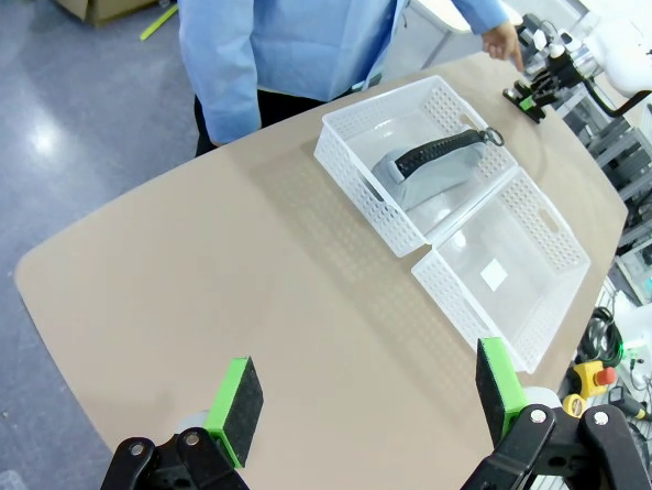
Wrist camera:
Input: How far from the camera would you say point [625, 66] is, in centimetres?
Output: 58.4
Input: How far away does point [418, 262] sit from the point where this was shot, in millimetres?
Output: 512
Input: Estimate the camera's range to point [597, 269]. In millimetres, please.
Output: 718
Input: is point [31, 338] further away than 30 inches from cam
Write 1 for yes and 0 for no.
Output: 1
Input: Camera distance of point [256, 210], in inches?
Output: 19.4
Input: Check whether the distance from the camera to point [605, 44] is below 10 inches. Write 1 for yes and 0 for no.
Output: 0
